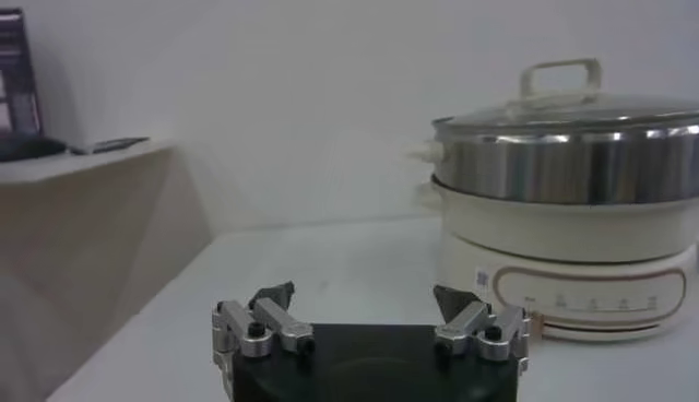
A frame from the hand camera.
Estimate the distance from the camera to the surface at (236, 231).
It's 79.7 cm away.
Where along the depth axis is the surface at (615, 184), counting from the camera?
The camera is 30.7 cm from the surface at (615, 184).
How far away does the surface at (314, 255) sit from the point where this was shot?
Maybe 63.7 cm.
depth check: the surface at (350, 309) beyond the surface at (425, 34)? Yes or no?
No
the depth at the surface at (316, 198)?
I'd say 78.8 cm.
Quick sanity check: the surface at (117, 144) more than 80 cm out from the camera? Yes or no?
No
